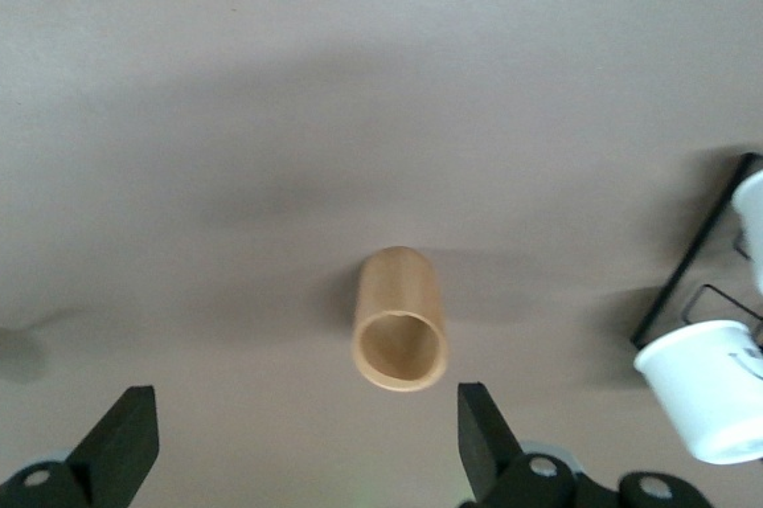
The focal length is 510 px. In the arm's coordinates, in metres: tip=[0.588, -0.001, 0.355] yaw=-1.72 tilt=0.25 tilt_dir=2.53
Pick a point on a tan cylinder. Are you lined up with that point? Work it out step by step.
Tan cylinder: pixel (400, 349)
Spot straight below the gripper: (369, 141)
Offset right in the picture: about 0.033 m
Offset up in the picture: about -0.188 m
Picture right, in the arm's axes = (cos(yaw), sin(yaw)) = (cos(-1.72), sin(-1.72)) = (-0.149, -0.989)
Picture up, in the arm's axes = (-sin(yaw), cos(yaw)) = (0.989, -0.149)
Move = offset right * picture right + offset up * picture up = 0.033 * (-0.149, -0.989) + (-0.188) * (0.989, -0.149) = (-0.191, -0.005) m
Goal = tip + move = (0.588, -0.001) + (-0.191, -0.005) = (0.397, -0.006) m
Distance to move = sqrt((-0.191)^2 + (-0.005)^2) = 0.191 m
Lined up (within 0.02 m)? 0.191 >= 0.02, so no
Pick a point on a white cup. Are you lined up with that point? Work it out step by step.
White cup: pixel (702, 369)
Spot straight below the gripper: (369, 141)
Offset right in the picture: about 0.278 m
Offset up in the picture: about -0.159 m
Picture right, in the arm's axes = (cos(yaw), sin(yaw)) = (cos(-1.72), sin(-1.72)) = (-0.149, -0.989)
Picture up, in the arm's axes = (-sin(yaw), cos(yaw)) = (0.989, -0.149)
Move = offset right * picture right + offset up * picture up = 0.278 * (-0.149, -0.989) + (-0.159) * (0.989, -0.149) = (-0.199, -0.251) m
Goal = tip + move = (0.588, -0.001) + (-0.199, -0.251) = (0.389, -0.252) m
Distance to move = sqrt((-0.199)^2 + (-0.251)^2) = 0.320 m
Lined up (within 0.02 m)? 0.320 >= 0.02, so no
